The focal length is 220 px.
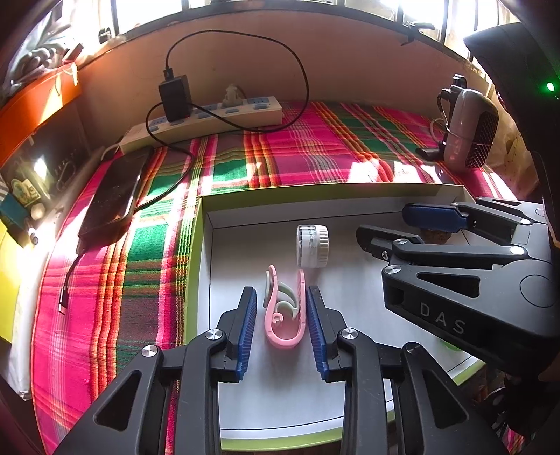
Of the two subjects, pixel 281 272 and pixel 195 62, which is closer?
pixel 281 272

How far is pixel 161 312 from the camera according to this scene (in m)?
0.125

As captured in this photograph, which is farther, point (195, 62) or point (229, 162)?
point (195, 62)

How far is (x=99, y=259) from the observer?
14.5 cm

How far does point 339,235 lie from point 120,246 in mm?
188

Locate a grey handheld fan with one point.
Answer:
(471, 130)

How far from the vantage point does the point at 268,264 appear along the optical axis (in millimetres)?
144

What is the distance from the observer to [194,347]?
0.226 feet

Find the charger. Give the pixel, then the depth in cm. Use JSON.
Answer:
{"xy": [175, 96], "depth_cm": 23.2}

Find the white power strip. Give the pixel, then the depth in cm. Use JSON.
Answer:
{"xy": [207, 123], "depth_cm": 25.6}

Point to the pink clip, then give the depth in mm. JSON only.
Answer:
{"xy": [284, 312], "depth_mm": 112}

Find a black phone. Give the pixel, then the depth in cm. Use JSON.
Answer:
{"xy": [116, 196], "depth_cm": 17.9}

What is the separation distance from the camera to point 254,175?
0.202 metres

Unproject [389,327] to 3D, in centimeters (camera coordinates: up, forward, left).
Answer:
(-5.7, 11.6, -7.0)

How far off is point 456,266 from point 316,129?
0.266 metres

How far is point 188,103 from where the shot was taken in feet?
0.832

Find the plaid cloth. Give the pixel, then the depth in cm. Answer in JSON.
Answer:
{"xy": [308, 154], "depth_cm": 23.2}

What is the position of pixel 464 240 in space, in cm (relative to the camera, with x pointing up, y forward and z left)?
(-0.3, 15.5, -18.1)

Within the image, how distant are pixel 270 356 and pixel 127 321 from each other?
0.344ft

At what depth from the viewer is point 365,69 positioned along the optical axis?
0.309m

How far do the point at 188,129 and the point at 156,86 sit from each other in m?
0.160

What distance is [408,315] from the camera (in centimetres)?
6.7

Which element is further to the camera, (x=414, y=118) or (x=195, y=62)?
(x=414, y=118)
